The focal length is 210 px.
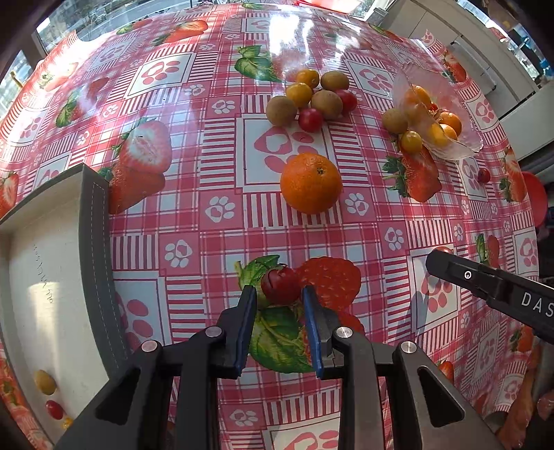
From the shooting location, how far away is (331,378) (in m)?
0.07

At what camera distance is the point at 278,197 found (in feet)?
0.47

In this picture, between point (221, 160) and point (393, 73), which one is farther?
point (393, 73)

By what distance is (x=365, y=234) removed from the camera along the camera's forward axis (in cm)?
14.8

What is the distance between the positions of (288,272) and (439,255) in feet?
0.35

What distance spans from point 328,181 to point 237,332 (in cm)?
9.2

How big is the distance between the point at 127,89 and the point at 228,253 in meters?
0.22

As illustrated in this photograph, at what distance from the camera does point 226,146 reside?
147mm

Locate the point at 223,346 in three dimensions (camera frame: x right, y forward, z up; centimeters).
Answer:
(-2.2, 7.5, -4.4)

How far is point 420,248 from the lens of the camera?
15.4 cm

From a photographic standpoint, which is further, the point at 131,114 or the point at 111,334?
the point at 131,114

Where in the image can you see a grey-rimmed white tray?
(94,249)

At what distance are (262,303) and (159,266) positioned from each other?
0.07 meters

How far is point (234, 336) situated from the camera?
3.09 inches

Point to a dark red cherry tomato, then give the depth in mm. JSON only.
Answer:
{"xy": [280, 285], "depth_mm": 116}

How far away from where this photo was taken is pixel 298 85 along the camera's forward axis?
0.479ft

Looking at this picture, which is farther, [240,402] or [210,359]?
[240,402]

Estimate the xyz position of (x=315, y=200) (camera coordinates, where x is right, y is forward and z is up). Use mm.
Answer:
(21, 120, 20)

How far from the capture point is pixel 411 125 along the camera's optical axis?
160 millimetres

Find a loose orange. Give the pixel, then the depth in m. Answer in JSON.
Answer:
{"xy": [311, 182], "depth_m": 0.116}
